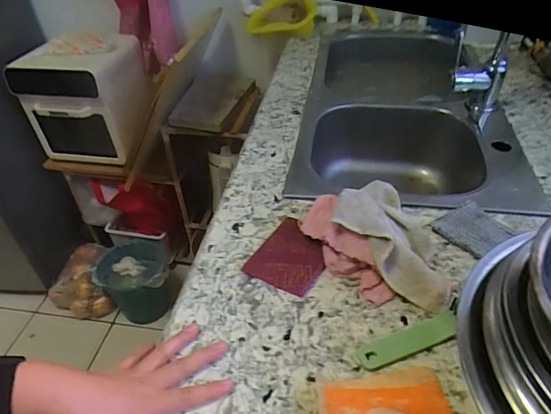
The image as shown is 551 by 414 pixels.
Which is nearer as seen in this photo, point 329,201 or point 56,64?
point 329,201

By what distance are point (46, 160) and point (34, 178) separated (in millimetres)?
95

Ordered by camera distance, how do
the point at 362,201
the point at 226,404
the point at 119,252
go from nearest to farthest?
the point at 226,404 → the point at 362,201 → the point at 119,252

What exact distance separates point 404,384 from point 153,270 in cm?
109.4

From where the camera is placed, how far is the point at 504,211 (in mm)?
577

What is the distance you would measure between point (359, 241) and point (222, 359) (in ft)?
0.66

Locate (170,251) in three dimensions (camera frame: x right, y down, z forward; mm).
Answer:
(-370, 156, 1489)

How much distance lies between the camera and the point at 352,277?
499mm

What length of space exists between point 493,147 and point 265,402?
55.0 centimetres

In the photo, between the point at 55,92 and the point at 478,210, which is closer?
the point at 478,210

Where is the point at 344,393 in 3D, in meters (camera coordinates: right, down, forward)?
(0.062, 0.168, 0.377)

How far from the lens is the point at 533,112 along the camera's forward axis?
0.78 m

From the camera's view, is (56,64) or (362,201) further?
(56,64)

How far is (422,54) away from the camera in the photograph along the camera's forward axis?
1069 millimetres

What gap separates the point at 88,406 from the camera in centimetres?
35.2

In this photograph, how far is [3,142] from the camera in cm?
136.2

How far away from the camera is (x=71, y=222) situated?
1.52 meters

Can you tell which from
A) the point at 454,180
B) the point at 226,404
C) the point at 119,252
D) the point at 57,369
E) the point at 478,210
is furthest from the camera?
the point at 119,252

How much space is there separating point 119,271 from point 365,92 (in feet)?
3.13

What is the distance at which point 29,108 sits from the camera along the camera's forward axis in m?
1.25

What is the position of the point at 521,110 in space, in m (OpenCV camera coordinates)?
(0.456, -0.179, 0.781)

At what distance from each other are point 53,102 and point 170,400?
107.3 cm

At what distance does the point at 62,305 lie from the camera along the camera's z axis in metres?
1.46
